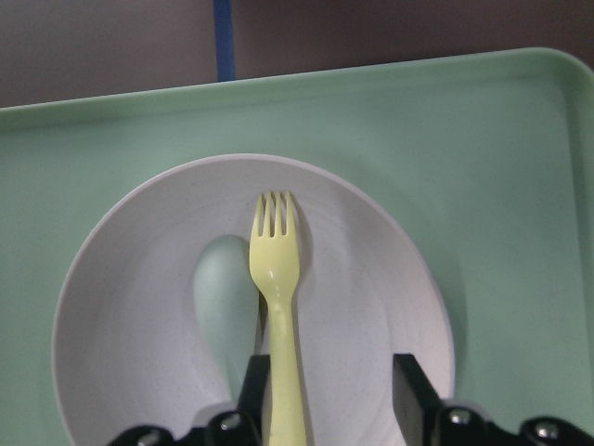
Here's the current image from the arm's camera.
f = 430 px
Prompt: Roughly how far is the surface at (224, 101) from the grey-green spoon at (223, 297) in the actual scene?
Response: approximately 106 millimeters

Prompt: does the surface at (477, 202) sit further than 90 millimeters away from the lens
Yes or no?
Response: yes

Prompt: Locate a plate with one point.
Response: (371, 279)

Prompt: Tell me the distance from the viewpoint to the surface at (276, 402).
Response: approximately 214 millimeters

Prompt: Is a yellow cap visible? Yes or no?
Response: no

